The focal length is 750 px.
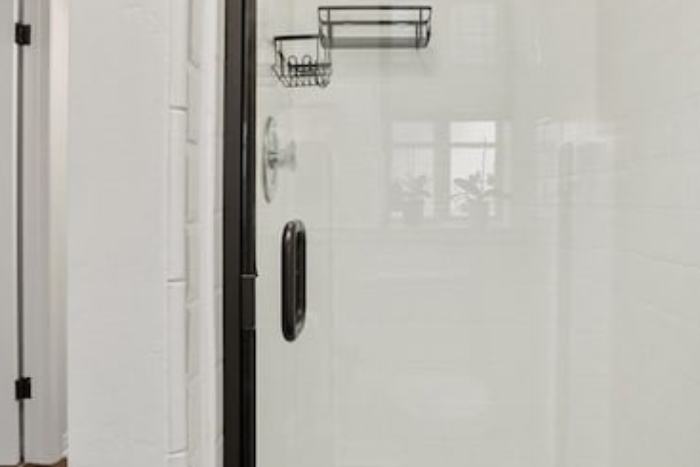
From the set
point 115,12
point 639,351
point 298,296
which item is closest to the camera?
point 115,12

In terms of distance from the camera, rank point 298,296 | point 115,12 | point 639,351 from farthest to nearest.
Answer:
point 639,351
point 298,296
point 115,12

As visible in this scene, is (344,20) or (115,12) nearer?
(115,12)

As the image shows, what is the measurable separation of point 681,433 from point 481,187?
2.27ft

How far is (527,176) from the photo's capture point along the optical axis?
5.73 ft

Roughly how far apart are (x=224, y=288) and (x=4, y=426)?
2679 mm

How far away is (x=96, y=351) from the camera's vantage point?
86 centimetres

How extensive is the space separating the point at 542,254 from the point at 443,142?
35 centimetres

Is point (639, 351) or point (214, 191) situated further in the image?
point (639, 351)

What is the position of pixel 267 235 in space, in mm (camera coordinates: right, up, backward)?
(-121, -3, -1106)

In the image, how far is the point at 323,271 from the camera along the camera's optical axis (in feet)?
5.25

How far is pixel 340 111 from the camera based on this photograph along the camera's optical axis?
1.62 m

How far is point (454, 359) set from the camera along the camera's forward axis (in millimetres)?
1762

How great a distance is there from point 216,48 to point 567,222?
1058 mm

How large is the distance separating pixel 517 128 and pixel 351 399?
74 cm

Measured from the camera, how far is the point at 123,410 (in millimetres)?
852

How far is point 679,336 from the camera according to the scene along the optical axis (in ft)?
4.44

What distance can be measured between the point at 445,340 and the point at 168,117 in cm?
108

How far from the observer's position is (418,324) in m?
1.75

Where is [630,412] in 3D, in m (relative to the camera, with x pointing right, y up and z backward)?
(0.61, -0.39, -1.61)

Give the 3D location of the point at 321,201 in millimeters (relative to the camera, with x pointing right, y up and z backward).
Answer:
(-60, 68, -1568)

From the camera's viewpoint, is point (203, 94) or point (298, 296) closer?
point (203, 94)

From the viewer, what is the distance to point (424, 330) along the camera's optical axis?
175 centimetres
